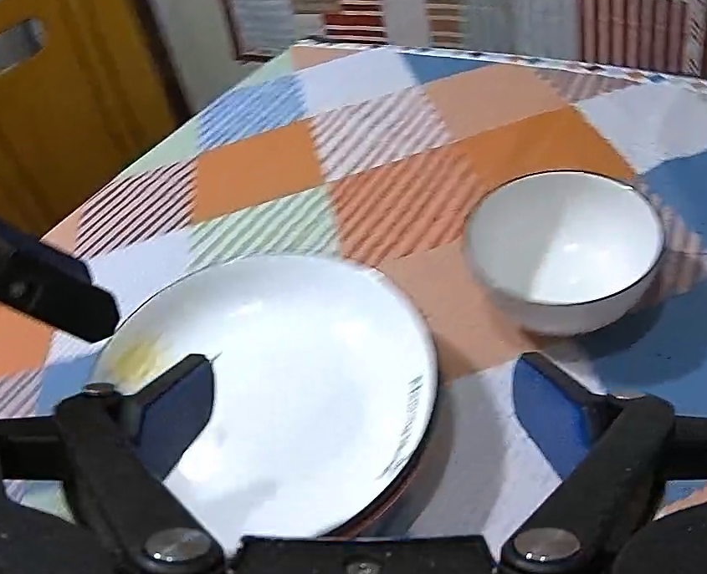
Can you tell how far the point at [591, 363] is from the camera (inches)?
In camera coordinates, the point at [591, 363] has a depth of 13.6 in.
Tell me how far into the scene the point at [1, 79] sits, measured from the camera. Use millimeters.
The depth of the point at [1, 79] is 670 mm.
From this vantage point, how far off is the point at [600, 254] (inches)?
The point at [600, 254] has a depth from the camera of 14.9 in.
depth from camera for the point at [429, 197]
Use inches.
The point at [429, 197] sits 19.3 in from the camera.
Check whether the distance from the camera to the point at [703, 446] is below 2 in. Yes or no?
no
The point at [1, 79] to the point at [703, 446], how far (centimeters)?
The distance separating the point at [1, 79] and the point at [703, 446] is roughly 82.1 cm.
